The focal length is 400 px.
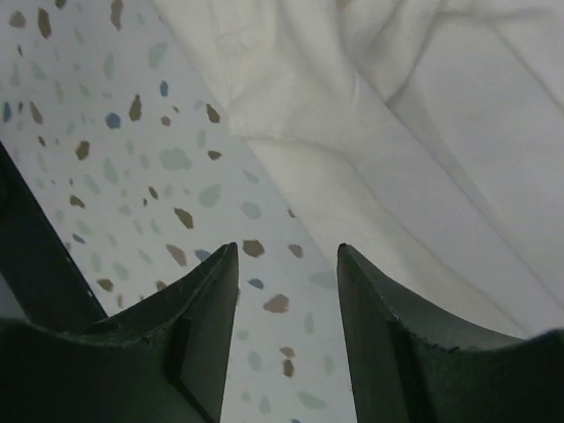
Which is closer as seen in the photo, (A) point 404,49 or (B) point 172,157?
(A) point 404,49

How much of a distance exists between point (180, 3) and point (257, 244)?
14.8cm

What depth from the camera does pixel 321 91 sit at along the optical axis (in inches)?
6.90

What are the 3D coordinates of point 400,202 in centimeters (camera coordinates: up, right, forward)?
(0.5, 5.9, 20.0)

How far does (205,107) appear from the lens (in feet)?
0.813

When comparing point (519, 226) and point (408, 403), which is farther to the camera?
point (519, 226)

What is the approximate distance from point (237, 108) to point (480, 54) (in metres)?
0.120

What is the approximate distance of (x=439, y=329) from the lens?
2.98 inches

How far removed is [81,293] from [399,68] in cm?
32.5

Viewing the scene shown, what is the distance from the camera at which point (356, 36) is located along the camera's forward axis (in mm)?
173

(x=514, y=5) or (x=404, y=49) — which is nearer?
(x=514, y=5)

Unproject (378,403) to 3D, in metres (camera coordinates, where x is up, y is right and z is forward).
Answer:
(-0.041, 0.021, 0.085)

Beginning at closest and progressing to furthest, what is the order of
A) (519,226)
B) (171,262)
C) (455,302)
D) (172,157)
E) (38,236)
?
(519,226), (455,302), (172,157), (171,262), (38,236)

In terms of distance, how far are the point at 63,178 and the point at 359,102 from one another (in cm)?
27.6

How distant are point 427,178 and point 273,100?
8.4 cm

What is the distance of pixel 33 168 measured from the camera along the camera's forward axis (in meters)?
0.356

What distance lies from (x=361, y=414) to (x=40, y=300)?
0.393m

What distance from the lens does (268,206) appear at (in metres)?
0.243

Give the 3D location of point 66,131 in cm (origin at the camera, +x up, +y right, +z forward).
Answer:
(6.3, -17.1, 32.0)

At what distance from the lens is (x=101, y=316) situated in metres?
0.357

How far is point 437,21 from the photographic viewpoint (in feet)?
0.565

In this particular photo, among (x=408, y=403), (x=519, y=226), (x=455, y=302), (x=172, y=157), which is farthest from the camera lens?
(x=172, y=157)

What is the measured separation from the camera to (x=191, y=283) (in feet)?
0.341
